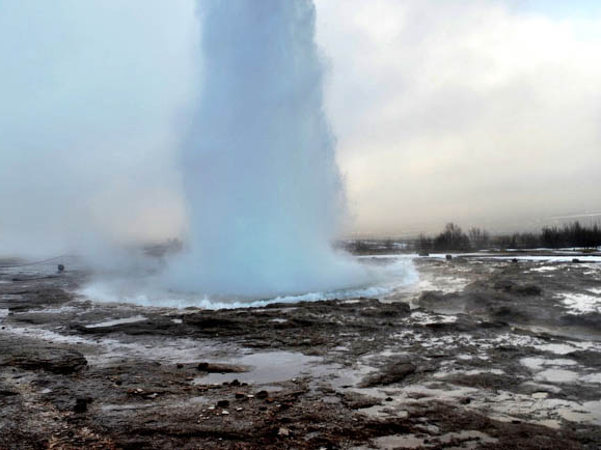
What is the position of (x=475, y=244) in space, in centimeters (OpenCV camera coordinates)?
(3214, 355, 7778)

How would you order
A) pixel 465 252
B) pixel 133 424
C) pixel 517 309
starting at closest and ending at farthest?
pixel 133 424 < pixel 517 309 < pixel 465 252

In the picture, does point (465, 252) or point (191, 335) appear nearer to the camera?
point (191, 335)

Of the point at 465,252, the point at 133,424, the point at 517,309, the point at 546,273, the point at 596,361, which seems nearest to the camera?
the point at 133,424

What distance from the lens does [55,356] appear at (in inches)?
272

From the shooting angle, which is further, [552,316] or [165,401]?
[552,316]

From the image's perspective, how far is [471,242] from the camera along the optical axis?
80.5 metres

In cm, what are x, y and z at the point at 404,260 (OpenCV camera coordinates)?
(884, 307, 3599)

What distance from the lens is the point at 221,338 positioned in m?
8.57

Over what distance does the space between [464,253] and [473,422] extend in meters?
51.0

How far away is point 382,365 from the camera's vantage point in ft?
20.8

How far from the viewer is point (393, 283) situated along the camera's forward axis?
58.0 ft

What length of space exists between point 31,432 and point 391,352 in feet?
17.2

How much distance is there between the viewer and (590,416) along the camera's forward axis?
4.41 meters

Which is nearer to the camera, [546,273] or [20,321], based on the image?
[20,321]

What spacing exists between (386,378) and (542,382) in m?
1.96

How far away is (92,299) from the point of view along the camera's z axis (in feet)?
49.6

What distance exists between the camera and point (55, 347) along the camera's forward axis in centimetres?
762

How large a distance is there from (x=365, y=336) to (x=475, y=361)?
7.77 ft

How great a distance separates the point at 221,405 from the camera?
183 inches

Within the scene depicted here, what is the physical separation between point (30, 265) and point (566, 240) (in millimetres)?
72404

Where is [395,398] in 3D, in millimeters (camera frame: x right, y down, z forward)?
(1126, 2059, 4976)

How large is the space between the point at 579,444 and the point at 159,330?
7.97 metres
